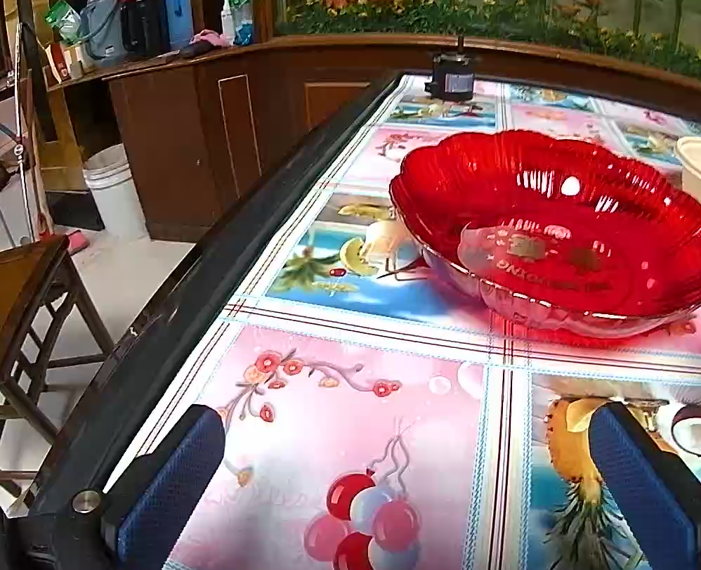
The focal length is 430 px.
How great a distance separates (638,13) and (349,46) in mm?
945

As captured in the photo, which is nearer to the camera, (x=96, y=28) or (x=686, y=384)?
(x=686, y=384)

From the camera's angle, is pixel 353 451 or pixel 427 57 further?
pixel 427 57

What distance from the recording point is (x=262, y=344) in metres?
0.214

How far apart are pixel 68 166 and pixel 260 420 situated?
2126 millimetres

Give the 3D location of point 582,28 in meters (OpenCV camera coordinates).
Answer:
(0.694, -0.805, 1.029)

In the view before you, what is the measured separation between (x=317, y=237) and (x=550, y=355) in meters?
0.164

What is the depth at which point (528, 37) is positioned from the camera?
1.107 m

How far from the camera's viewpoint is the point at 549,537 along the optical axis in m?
0.125

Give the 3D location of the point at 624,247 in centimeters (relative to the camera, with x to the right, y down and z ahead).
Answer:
(18.3, -2.5, 24.9)

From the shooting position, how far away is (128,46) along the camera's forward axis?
1236mm

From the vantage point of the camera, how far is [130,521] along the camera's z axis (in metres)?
0.063

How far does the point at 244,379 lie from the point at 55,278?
896 millimetres

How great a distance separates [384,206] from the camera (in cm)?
31.1

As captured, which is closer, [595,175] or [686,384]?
[686,384]

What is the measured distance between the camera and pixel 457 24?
1135 millimetres

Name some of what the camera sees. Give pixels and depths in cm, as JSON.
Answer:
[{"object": "large red plate", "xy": [558, 231], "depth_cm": 27.2}, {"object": "table", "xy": [357, 424], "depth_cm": 17.4}, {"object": "patterned tablecloth", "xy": [428, 382], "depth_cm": 18.9}]

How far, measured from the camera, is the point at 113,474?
6.05 inches
